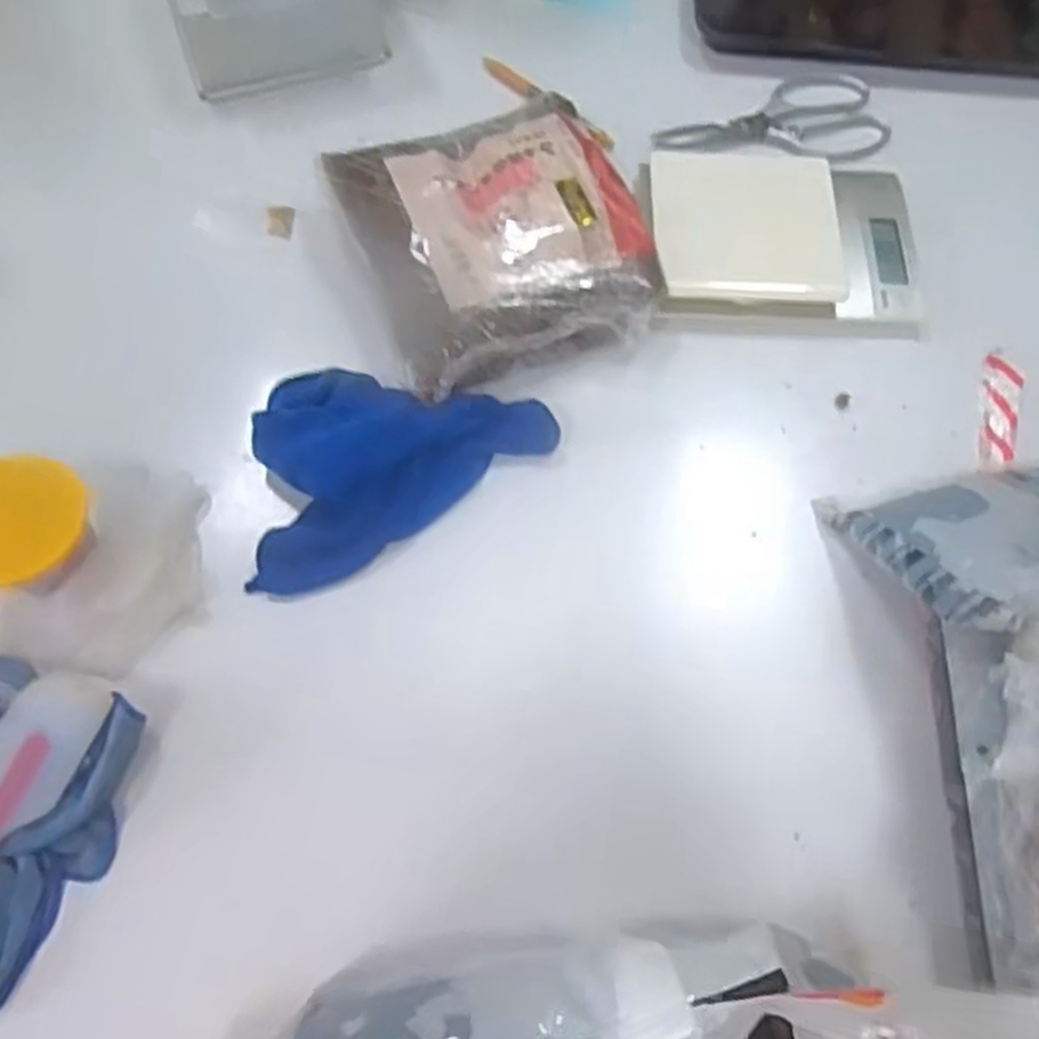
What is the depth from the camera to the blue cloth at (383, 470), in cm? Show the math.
Edge pixels: (251, 439), (560, 439)
True size parallel to the image plane ≈ 20.0 cm
Size in pixels = 560 - 251 = 309 px
Focal length ≈ 920 px
Distance from the camera = focal length * true size / size in pixels = 920 * 20.0 / 309 = 59.5 cm
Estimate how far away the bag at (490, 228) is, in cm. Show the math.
Edge pixels: (373, 281), (632, 193)
True size parallel to the image plane ≈ 19.5 cm
Size in pixels = sqrt((632 - 373)^2 + (281 - 193)^2) = 274 px
Distance from the camera = focal length * true size / size in pixels = 920 * 19.5 / 274 = 65.5 cm
